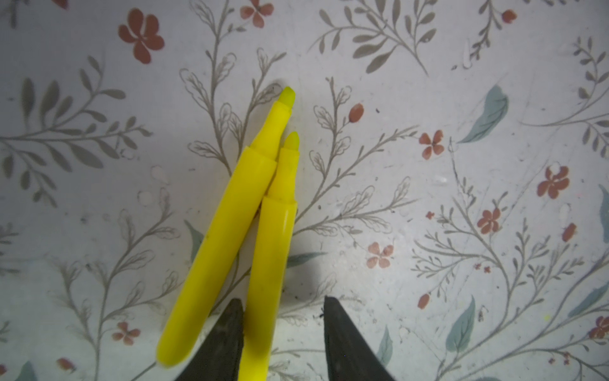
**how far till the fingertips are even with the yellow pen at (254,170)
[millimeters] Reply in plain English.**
The approach-axis offset between the TCP and the yellow pen at (254,170) is 13 mm.

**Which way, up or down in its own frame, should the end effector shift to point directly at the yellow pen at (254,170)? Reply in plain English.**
In the end effector's frame, the vertical direction toward the yellow pen at (254,170) is up.

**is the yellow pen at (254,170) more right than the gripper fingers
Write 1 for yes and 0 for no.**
0

